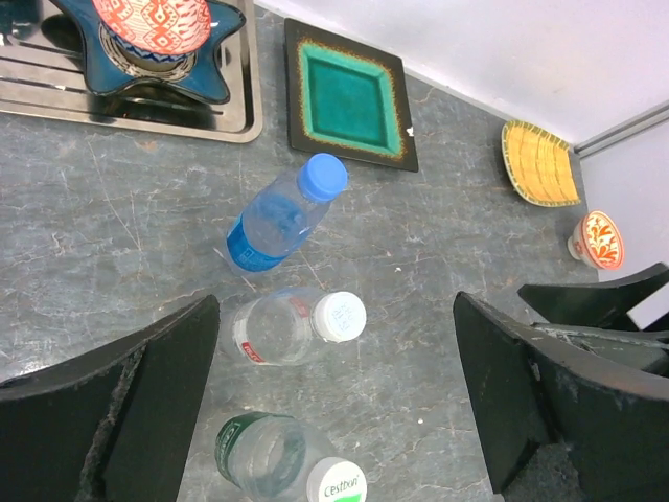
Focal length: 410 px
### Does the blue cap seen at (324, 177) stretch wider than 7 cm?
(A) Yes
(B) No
B

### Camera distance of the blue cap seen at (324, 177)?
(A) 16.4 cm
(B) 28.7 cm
B

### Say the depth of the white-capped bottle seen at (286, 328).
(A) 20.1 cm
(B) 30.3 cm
B

